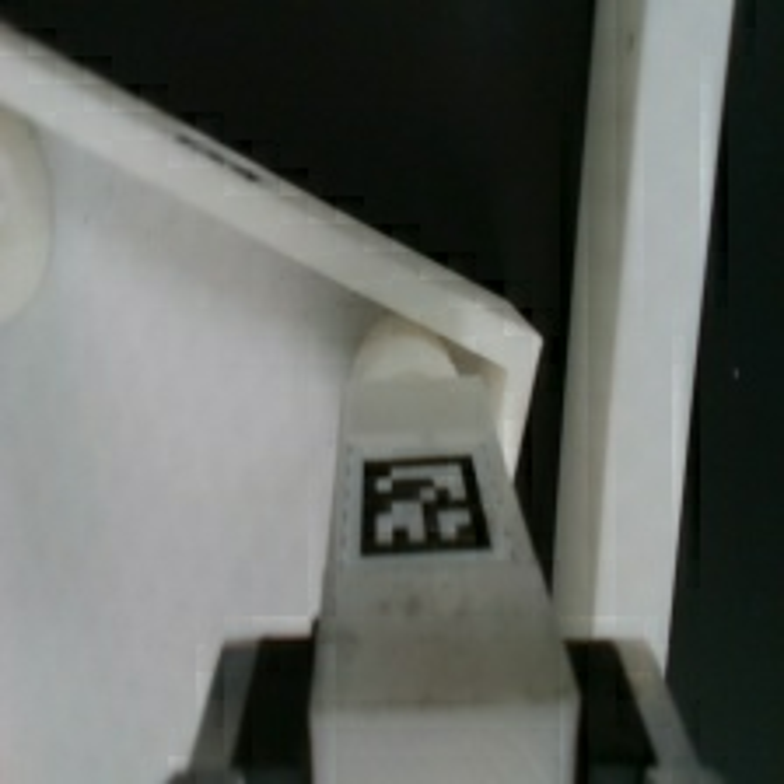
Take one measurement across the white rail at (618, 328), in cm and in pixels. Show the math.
Actual size ≈ 3.3 cm
Edge pixels: (571, 324), (696, 337)
Size in the image = √((696 - 571)² + (337 - 324)²) = 126 px
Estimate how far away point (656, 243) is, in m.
0.128
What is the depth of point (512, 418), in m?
0.121
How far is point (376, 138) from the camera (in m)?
0.150
